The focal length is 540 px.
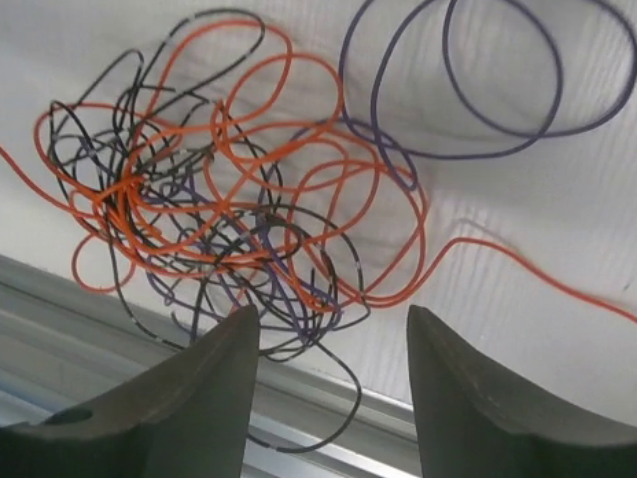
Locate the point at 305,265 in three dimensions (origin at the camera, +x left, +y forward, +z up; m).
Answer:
(0.005, 0.250, -0.012)

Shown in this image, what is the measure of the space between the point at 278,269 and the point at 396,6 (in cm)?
11.5

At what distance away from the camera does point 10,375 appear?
35.0 cm

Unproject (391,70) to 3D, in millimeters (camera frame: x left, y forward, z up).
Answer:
(-29, 208, 64)

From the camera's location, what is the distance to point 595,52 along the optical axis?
7.26 inches

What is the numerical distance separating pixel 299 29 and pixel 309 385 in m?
0.168

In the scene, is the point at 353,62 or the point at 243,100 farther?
the point at 243,100

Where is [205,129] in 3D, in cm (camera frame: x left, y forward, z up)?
(4.7, 23.5, 4.6)

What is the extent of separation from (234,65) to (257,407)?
174 millimetres

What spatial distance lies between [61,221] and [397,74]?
19.2 centimetres

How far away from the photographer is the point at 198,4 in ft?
0.736

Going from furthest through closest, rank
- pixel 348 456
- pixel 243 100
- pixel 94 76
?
pixel 348 456, pixel 94 76, pixel 243 100

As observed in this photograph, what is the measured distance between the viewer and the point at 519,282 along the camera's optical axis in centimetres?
22.1

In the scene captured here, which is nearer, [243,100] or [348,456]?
[243,100]

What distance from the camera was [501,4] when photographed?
0.619ft

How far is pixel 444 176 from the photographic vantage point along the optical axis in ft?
0.707

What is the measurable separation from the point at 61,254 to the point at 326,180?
0.530 ft

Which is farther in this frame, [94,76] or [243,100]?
[94,76]

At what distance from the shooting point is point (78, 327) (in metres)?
0.317

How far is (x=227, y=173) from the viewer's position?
0.247 metres

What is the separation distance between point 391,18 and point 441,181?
0.064 meters

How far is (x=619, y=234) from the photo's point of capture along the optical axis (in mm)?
202

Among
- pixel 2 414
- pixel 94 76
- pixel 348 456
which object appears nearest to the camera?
pixel 94 76
